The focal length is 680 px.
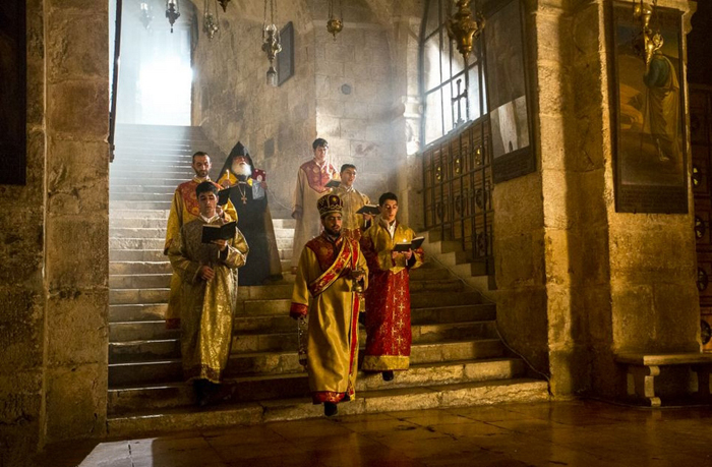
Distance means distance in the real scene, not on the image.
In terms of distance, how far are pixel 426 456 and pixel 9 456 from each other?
2792 millimetres

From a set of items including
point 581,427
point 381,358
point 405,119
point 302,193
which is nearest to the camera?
point 581,427

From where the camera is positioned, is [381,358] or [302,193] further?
[302,193]

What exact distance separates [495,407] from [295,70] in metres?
7.31

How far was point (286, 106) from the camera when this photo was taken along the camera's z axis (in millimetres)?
11844

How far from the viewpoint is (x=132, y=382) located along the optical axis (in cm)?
568

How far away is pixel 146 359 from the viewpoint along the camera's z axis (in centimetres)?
606

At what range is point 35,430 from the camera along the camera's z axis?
4.64 m

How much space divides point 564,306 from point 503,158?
5.25 ft

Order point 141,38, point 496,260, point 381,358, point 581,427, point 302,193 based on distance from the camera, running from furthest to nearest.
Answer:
point 141,38 > point 302,193 > point 496,260 > point 381,358 > point 581,427

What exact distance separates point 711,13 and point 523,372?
5714 mm

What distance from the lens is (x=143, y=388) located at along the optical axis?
5.45m

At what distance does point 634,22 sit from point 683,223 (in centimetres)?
190

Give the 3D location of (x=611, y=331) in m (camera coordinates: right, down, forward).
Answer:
(2.27, 0.87, 6.06)

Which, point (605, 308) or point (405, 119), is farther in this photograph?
point (405, 119)

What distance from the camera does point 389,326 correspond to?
6.07 m

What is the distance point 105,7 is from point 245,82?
8695mm

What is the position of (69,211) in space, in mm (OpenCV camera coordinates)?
(-2130, -166, 5078)

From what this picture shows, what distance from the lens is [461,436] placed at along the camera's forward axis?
4.66 m

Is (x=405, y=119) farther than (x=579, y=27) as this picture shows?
Yes

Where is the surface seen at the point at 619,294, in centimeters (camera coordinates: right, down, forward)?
(236, 55, 611)

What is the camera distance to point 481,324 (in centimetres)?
727

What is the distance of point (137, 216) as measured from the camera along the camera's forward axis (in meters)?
9.87
